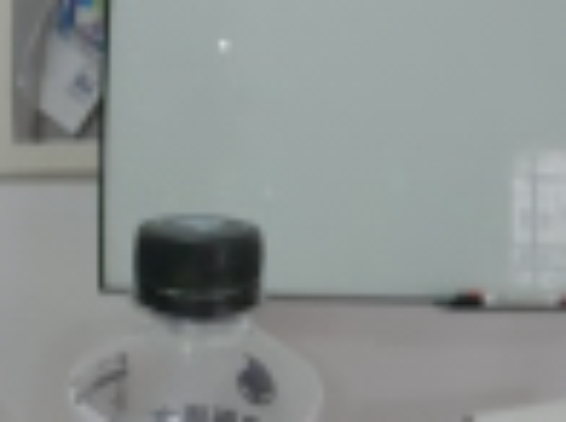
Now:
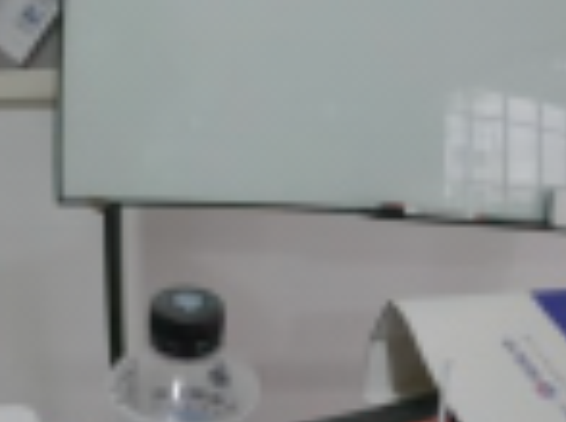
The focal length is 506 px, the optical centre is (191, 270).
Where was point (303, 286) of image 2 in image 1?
[371, 371]
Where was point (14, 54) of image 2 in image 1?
[66, 124]
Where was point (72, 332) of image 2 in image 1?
hidden
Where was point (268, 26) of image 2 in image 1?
[330, 92]
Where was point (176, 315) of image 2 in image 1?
moved
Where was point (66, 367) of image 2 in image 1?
out of view
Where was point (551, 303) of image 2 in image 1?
out of view
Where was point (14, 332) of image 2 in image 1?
[65, 412]
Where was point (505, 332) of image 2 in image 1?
out of view
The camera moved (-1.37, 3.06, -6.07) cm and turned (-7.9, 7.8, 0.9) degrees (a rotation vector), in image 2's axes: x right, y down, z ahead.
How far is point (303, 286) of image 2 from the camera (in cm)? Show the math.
Match in image 1: (371, 371)
Lens distortion: too large to triangulate
Depth by eye ≈ 117.3 cm
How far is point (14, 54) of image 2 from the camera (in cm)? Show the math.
Match in image 1: (66, 124)
Lens distortion: too large to triangulate
Depth by eye ≈ 91.4 cm
